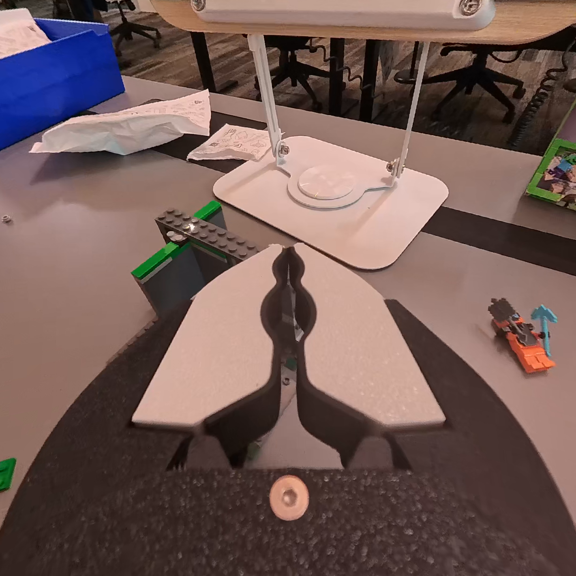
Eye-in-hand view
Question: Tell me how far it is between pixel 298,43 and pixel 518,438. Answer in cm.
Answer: roughly 243.3 cm

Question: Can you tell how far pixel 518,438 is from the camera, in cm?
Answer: I'd say 6.3 cm.

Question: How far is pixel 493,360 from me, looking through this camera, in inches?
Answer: I'd say 8.9 in.

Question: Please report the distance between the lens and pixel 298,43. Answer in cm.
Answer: 193.8 cm.

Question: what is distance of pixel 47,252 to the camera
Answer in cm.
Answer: Maybe 32.5 cm.

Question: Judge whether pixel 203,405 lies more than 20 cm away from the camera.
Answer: no

